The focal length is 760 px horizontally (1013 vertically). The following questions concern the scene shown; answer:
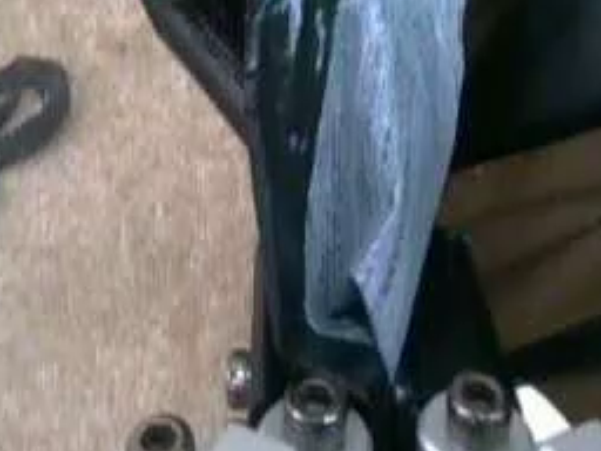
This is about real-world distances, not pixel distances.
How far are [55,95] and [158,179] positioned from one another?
0.247ft

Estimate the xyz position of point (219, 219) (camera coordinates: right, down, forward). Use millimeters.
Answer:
(-41, -2, 382)

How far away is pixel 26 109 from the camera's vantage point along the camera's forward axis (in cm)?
40.9

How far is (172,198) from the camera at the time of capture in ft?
1.270

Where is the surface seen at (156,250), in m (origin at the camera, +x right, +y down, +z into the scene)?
(-0.070, 0.009, 0.371)

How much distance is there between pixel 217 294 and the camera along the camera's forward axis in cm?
35.9

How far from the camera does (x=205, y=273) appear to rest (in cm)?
36.5

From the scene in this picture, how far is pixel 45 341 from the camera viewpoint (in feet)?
1.118

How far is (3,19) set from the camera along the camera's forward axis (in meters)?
0.446

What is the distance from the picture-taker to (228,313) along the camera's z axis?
355 mm

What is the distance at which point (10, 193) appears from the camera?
1.252 feet

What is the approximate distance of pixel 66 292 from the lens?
35.5cm

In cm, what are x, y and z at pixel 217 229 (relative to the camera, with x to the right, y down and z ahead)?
(-4.1, 0.1, 37.9)
